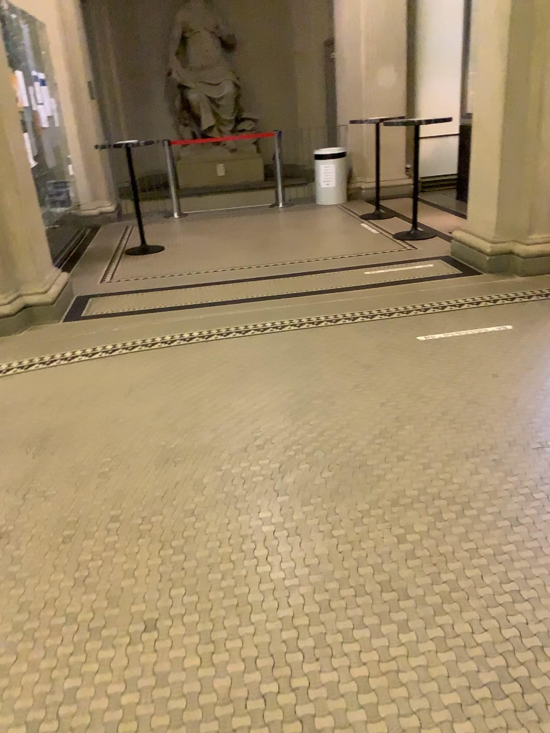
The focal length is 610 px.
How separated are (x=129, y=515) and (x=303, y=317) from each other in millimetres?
2229

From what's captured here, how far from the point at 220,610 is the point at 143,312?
307 centimetres

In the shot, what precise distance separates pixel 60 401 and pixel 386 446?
175cm

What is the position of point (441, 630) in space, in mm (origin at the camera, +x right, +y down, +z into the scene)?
(462, 749, 1675)

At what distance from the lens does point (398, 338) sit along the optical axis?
12.3 ft

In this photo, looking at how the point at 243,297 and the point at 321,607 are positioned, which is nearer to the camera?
the point at 321,607

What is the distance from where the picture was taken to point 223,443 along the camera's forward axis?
270 cm

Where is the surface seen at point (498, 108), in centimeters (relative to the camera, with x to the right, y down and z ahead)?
(166, -184, 448)

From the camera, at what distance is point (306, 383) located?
322 centimetres

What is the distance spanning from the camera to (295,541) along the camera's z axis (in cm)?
205

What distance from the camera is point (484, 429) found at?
2635 mm

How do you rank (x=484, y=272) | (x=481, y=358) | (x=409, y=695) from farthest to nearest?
(x=484, y=272) → (x=481, y=358) → (x=409, y=695)

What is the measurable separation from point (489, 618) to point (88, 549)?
4.26 feet

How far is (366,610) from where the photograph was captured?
5.75 ft

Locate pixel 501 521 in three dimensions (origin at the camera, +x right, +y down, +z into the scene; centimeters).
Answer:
(78, 56, 207)

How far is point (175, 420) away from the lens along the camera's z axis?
116 inches

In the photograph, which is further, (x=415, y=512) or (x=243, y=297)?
(x=243, y=297)

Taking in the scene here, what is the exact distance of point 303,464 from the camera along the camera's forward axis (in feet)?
8.20

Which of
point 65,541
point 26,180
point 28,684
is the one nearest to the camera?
point 28,684

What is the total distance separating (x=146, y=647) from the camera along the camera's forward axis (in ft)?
5.53

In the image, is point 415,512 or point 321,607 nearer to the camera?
point 321,607

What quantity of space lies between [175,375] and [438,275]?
2504 millimetres

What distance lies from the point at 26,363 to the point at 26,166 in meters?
1.57
